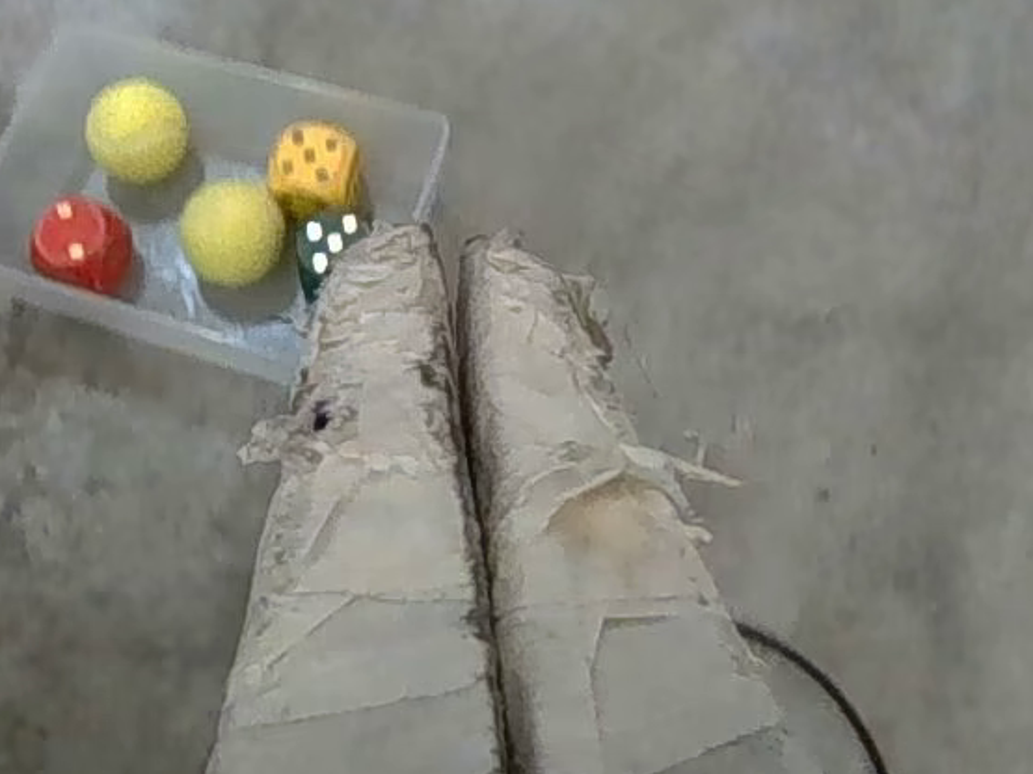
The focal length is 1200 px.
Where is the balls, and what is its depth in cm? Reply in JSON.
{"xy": [136, 131], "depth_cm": 77.0}
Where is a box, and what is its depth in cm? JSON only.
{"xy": [118, 322], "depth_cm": 76.7}
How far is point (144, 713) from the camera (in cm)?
69.2
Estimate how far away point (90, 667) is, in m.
0.705
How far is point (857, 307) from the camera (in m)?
0.737
